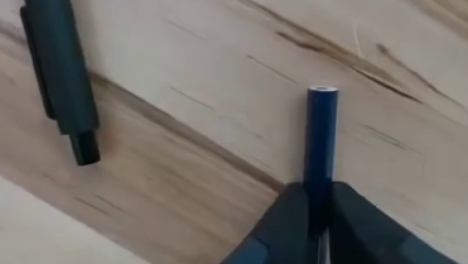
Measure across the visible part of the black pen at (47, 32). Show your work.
True size ≈ 1.2 cm
Edge pixels: (27, 38), (75, 26)
Size in pixels = √((75 - 27)² + (38 - 26)²) = 49 px
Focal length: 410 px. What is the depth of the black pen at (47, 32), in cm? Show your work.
Depth = focal length × true size / size in pixels = 410 × 1.2 / 49 = 10.0 cm
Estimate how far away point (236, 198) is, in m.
0.107
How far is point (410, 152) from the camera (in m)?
0.099
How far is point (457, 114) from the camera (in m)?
0.096
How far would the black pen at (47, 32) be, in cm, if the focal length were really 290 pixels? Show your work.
Depth = focal length × true size / size in pixels = 290 × 1.2 / 49 = 7.1 cm
